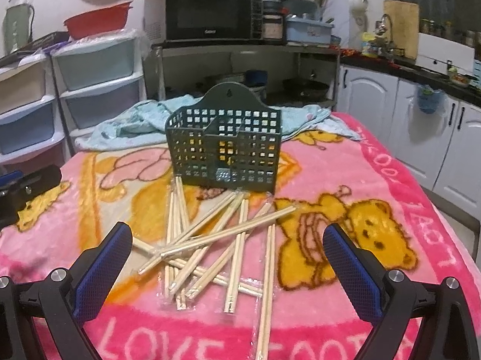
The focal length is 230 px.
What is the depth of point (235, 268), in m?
0.235
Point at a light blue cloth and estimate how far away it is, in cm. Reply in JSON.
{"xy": [139, 126], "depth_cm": 57.2}
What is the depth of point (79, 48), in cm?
61.1
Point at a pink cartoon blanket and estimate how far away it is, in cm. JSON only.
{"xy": [167, 354], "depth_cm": 15.4}
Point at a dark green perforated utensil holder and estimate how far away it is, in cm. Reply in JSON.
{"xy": [224, 141], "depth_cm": 35.6}
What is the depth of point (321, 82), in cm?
148.5
